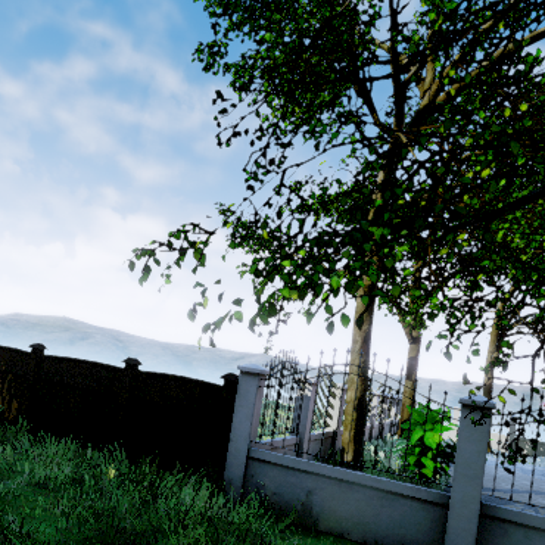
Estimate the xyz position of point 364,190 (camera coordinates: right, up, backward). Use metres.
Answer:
(0.50, 0.44, -2.91)

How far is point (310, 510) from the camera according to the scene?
6.89m

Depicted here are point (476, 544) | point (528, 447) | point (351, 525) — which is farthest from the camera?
point (528, 447)

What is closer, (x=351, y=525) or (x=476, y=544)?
(x=476, y=544)

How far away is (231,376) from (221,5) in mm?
9847

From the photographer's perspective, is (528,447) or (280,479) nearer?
(280,479)

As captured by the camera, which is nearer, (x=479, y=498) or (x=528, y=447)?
(x=479, y=498)

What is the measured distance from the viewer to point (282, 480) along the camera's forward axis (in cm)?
714

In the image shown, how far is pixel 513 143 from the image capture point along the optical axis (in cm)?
261

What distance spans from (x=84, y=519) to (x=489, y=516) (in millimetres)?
5206

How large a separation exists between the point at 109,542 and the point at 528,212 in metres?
5.94

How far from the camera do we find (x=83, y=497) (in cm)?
568

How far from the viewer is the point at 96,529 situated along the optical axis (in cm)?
483

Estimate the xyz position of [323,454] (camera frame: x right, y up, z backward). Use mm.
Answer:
(1339, -5004, -12558)

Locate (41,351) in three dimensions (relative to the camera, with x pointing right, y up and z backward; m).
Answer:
(-5.08, -1.73, -9.60)

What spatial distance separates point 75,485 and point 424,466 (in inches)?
379

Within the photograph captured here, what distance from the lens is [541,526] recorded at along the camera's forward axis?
5.97 m

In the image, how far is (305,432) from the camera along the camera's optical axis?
10427 mm

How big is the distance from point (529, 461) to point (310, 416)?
24.4 metres

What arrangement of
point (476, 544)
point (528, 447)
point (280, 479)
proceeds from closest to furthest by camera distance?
1. point (476, 544)
2. point (280, 479)
3. point (528, 447)

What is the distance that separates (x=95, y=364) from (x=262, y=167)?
6.12 m

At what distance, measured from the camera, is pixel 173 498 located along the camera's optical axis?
6.06m

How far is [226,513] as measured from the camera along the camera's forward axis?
6.36 metres
